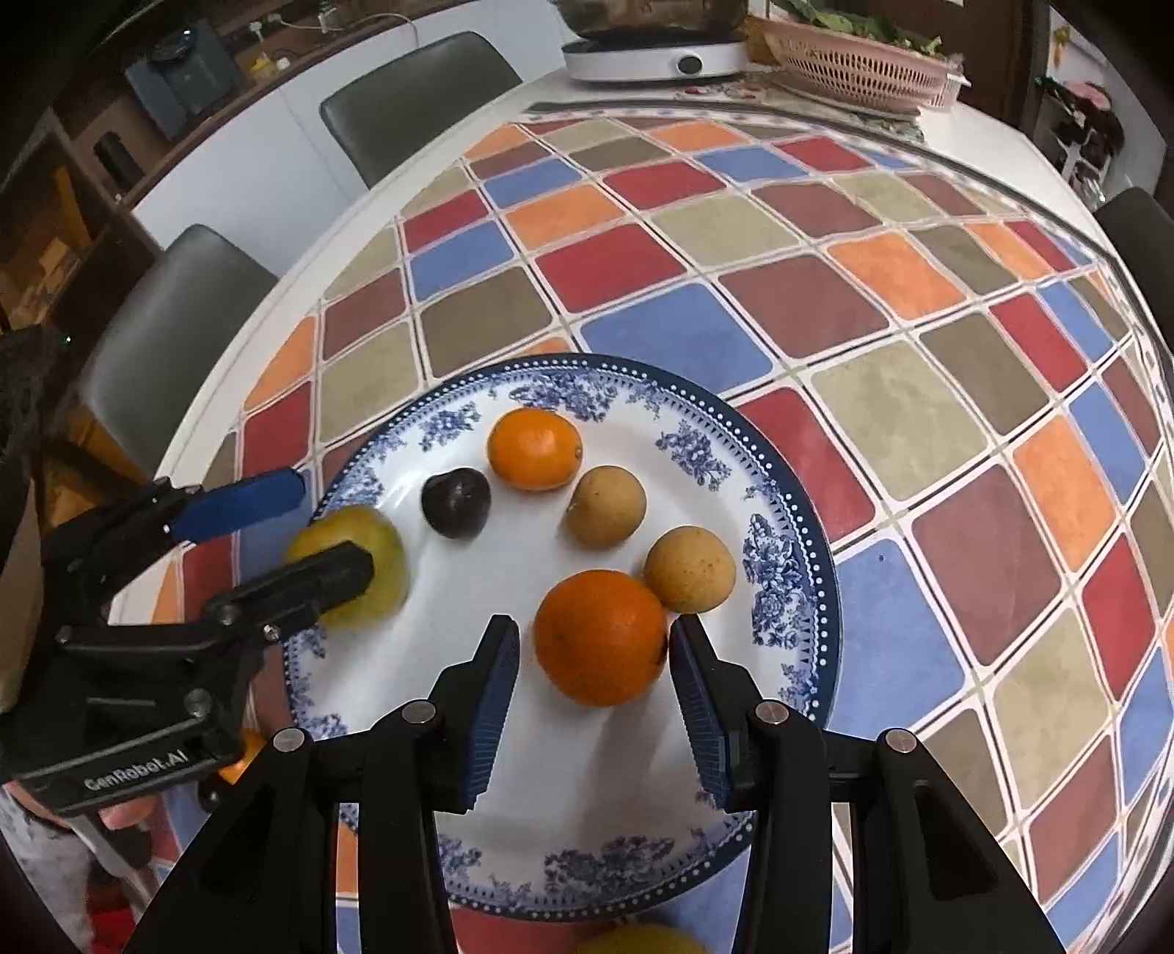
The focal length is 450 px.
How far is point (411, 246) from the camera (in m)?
0.28
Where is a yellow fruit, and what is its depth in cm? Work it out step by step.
Pixel: (609, 501)
Endpoints: (587, 547), (625, 470)
Size in the image = √((625 - 587)² + (547 - 470)²) = 86 px
Real size ≈ 2.8 cm
Distance from the camera = focal length × real size / size in the image = 450 × 2.8 / 86 = 14.7 cm
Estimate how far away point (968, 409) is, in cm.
15.2
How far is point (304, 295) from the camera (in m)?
0.30
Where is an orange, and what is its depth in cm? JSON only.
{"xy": [601, 643], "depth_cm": 10.4}
